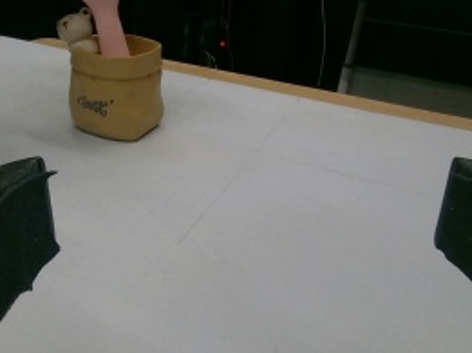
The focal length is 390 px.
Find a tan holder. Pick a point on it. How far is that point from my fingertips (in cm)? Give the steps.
Where the fingertips would meet: at (241, 182), depth ≈ 11.2 cm
Tan holder: at (114, 98), depth ≈ 32.3 cm
Ahead = object depth - fingertip depth = 32.3 - 11.2 = 21.1 cm
Right of the fingertips ≈ -8.8 cm
Down from the fingertips ≈ -5.6 cm
Distance = sqrt(ahead^2 + right^2 + down^2) = sqrt(21.1^2 + (-8.8)^2 + (-5.6)^2) = 23.5 cm
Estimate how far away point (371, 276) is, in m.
0.22
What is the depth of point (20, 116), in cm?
38.0
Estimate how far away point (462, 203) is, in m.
0.08
